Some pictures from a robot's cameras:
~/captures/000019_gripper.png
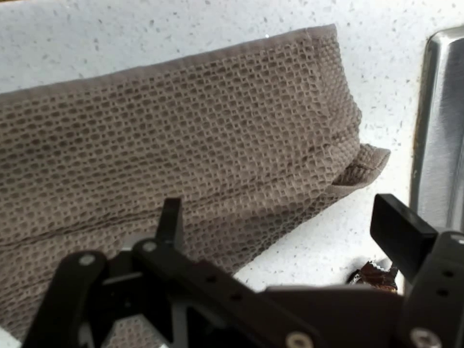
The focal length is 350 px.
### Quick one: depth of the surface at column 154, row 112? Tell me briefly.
It's about 18.4 cm away.

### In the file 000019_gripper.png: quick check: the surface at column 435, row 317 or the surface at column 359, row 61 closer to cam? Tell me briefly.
The surface at column 435, row 317, by the look of it.

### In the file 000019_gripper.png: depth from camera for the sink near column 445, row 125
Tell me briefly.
Looks like 23.9 cm.

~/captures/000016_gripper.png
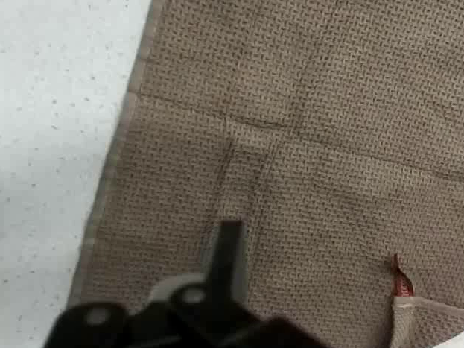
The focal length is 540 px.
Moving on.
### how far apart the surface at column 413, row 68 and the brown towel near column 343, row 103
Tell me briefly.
About 5.6 cm apart.

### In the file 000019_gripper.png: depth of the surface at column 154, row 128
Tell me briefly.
I'd say 18.5 cm.

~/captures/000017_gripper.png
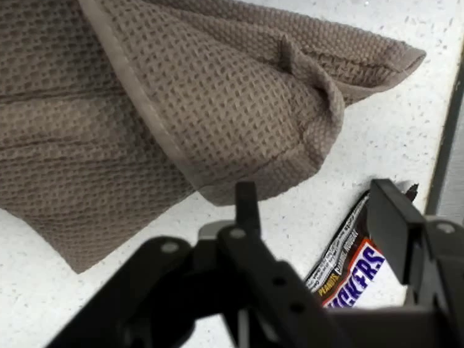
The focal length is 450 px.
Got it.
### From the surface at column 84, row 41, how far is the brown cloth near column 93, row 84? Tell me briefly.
Close to 2.1 cm.

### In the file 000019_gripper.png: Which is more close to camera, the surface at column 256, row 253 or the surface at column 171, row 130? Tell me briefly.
It looks like the surface at column 171, row 130 is nearer.

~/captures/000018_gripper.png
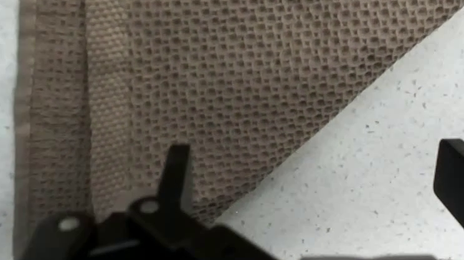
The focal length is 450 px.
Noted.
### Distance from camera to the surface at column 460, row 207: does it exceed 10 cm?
yep

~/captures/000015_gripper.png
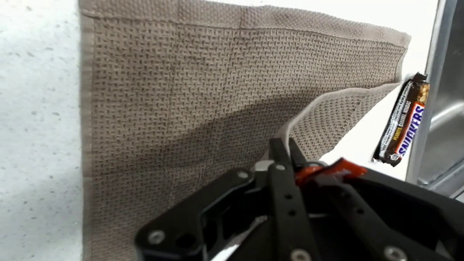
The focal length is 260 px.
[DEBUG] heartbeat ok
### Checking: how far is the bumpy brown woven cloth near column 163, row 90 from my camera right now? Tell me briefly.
It's 20.8 cm away.

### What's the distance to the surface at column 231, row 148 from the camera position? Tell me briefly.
About 26.4 cm.

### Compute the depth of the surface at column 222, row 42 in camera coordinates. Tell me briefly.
About 21.5 cm from the camera.

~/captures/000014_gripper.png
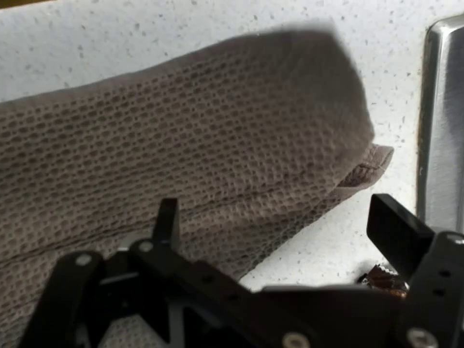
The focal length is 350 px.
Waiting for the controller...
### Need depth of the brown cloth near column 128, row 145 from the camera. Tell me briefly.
That's 17.7 cm.

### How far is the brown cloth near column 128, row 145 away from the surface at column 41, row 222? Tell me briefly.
Just about 6.0 cm.

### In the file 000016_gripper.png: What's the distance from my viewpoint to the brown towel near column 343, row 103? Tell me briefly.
Maybe 37.0 cm.

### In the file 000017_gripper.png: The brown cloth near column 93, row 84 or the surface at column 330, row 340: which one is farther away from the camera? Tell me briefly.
That's the brown cloth near column 93, row 84.

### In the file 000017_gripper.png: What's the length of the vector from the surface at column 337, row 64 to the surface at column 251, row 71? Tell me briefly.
Looks like 5.9 cm.

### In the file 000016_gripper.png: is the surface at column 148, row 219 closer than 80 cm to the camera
yep

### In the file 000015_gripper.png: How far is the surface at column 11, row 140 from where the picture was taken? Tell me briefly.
Around 17.9 cm.

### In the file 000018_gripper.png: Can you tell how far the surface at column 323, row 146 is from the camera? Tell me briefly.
Estimated at 24.5 cm.

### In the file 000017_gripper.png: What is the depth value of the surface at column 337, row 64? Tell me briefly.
I'd say 23.8 cm.

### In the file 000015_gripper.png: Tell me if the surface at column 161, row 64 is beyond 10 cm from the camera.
yep

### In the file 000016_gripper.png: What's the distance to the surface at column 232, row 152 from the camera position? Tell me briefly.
Its depth is about 36.7 cm.

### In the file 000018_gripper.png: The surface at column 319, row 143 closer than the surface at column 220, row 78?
nope

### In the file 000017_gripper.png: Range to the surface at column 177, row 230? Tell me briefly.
29.3 cm.

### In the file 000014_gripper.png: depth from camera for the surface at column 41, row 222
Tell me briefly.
Roughly 17.5 cm.

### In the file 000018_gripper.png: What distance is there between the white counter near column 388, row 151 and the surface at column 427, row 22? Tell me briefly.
approx 8.0 cm

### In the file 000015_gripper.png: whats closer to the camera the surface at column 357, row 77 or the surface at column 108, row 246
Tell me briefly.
Looks like the surface at column 108, row 246.

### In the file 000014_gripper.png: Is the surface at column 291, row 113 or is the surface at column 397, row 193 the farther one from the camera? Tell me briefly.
The surface at column 397, row 193 is further away.

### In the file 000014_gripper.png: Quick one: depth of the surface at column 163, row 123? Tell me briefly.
Somewhere near 17.8 cm.

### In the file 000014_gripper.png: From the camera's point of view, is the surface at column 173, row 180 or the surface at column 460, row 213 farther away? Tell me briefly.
The surface at column 460, row 213 is deeper.

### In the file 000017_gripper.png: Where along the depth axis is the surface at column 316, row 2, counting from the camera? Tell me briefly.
About 22.2 cm.

